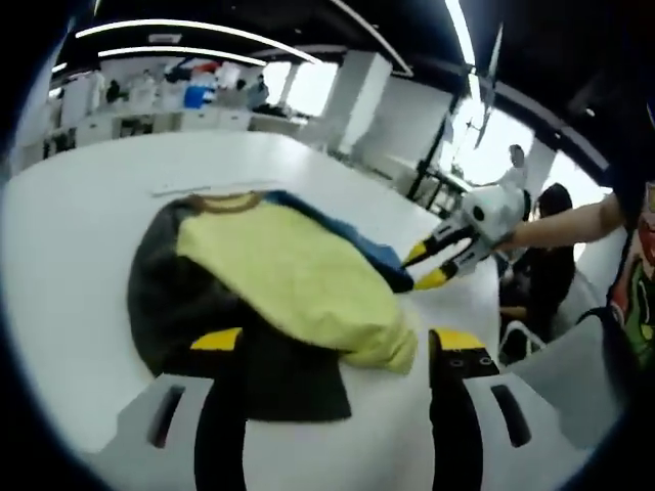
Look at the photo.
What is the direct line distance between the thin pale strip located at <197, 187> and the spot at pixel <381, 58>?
Close to 453 centimetres.
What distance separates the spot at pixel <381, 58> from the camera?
306 centimetres or so.
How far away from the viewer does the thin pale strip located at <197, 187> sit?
34 centimetres from the camera.
